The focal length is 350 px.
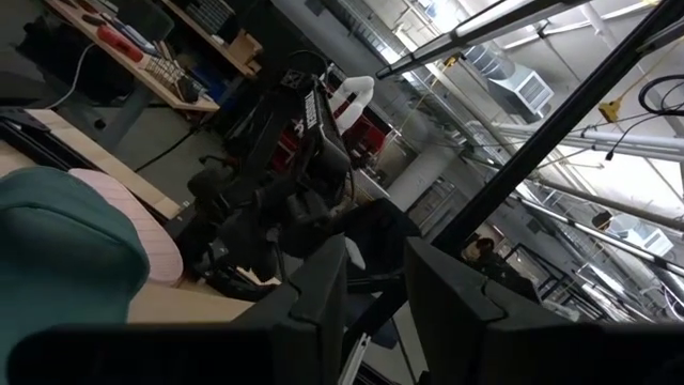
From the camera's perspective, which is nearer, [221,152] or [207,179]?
[207,179]

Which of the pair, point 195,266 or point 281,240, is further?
point 195,266

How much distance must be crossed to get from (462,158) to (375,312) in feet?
15.136

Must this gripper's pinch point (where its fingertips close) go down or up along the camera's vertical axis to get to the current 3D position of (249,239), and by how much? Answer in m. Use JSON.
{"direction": "down", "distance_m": 0.039}

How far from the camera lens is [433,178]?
193.48 inches

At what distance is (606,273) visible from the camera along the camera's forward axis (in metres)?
4.533

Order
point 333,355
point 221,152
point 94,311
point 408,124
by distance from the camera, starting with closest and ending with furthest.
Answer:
point 333,355, point 94,311, point 221,152, point 408,124

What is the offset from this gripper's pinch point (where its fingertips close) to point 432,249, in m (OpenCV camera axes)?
(0.014, -0.004, -0.015)

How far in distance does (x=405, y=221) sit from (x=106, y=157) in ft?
6.760

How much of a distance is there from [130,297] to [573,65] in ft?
13.627

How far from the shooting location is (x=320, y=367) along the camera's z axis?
0.202 feet

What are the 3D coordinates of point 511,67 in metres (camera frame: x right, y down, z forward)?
(1.831, -1.398, 3.767)

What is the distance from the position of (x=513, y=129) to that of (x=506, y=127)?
11.7 centimetres

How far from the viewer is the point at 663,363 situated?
3.6 cm

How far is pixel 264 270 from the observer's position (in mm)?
490

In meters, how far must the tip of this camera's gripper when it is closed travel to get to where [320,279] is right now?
0.037

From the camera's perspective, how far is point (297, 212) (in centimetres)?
44.5

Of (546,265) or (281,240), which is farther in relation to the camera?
(546,265)

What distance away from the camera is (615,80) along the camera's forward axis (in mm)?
614

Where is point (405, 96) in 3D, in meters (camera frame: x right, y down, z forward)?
(0.872, -1.406, 4.928)

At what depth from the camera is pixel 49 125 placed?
663 mm

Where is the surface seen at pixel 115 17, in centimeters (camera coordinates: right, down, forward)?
(-143.4, -111.6, 214.9)

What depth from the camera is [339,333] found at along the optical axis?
0.274 feet

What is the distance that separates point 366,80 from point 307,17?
287.4 cm

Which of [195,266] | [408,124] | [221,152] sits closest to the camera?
[195,266]

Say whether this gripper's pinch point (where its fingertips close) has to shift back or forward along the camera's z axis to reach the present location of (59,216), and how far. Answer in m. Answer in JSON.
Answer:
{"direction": "forward", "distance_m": 0.106}

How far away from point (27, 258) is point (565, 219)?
543.7 cm
